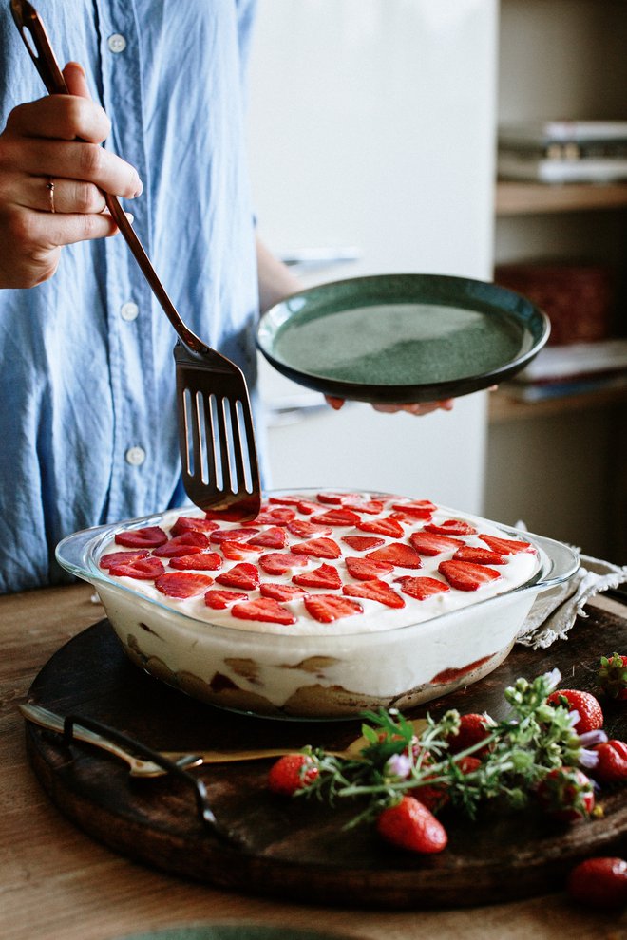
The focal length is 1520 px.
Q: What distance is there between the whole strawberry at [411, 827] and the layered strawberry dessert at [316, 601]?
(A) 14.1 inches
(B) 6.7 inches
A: B
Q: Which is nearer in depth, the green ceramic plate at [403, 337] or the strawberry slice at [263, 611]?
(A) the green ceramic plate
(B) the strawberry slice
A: B
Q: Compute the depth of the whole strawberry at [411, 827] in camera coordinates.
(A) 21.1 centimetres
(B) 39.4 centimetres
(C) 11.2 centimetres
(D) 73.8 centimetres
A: D
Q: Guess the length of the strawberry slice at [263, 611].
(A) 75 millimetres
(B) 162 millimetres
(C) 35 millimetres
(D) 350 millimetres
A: C
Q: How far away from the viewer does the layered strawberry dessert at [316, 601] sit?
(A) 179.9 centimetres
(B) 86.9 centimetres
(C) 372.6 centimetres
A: B
